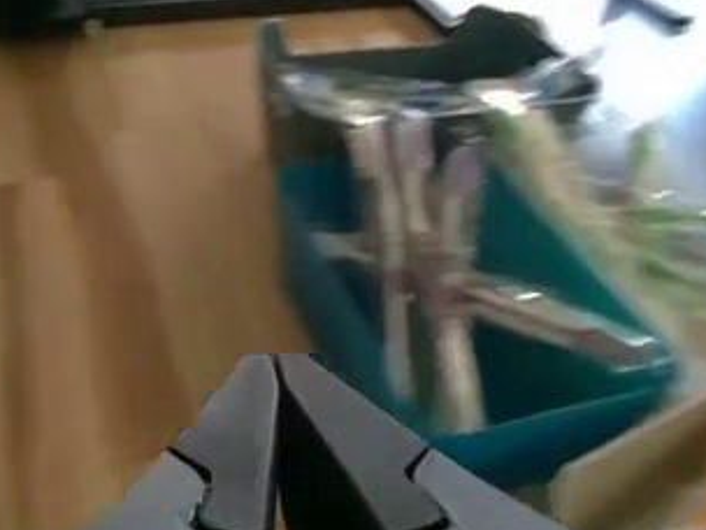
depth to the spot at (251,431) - 8 centimeters
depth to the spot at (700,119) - 254 centimeters
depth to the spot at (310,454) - 8 centimeters
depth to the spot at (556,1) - 318 centimeters
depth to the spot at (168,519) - 6 centimeters
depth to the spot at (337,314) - 35 centimeters
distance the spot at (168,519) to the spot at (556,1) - 340 centimeters
